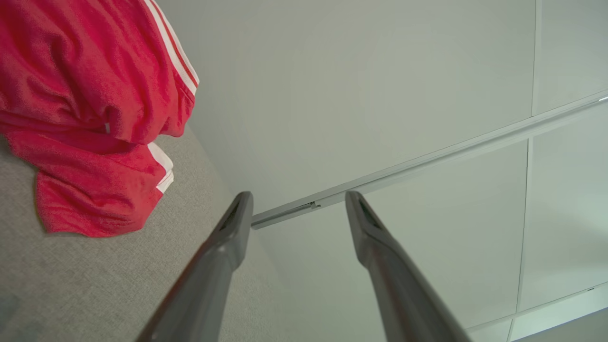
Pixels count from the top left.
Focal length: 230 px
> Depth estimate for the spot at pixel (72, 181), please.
around 15.4 centimetres
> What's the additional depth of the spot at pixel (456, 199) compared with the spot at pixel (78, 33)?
around 63.5 centimetres
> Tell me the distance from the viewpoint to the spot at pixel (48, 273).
around 13.6 centimetres
